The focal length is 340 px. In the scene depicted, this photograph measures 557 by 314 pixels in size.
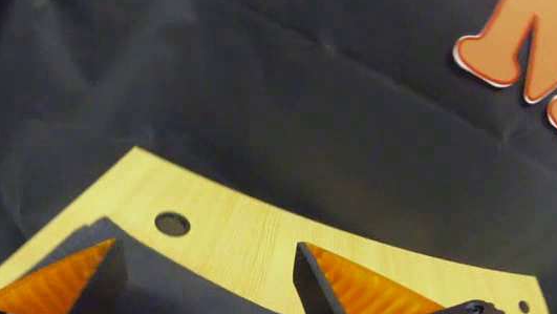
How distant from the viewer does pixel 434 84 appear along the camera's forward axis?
1.463 ft

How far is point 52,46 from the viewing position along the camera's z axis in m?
0.513

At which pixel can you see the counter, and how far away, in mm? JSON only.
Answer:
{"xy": [258, 241], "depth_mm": 554}

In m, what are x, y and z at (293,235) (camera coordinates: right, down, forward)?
(0.030, 0.162, 0.596)

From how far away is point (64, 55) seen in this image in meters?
0.531

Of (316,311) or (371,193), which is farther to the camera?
(371,193)

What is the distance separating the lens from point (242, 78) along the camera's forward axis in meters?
0.532

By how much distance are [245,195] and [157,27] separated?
1.294ft

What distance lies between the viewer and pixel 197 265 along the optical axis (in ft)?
1.496

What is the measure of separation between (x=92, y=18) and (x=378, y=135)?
0.550 m

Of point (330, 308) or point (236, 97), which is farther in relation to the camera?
point (236, 97)

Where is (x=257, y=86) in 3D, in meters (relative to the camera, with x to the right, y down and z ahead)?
(-0.033, -0.129, 0.531)

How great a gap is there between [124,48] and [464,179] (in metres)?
0.652

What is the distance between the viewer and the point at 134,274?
38.7 cm

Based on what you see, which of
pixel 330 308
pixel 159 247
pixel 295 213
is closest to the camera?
pixel 330 308

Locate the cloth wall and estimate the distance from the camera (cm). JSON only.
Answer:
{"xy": [132, 72], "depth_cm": 56.8}

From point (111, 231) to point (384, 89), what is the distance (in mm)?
459

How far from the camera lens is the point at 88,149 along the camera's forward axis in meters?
0.671

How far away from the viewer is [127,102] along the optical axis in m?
0.609
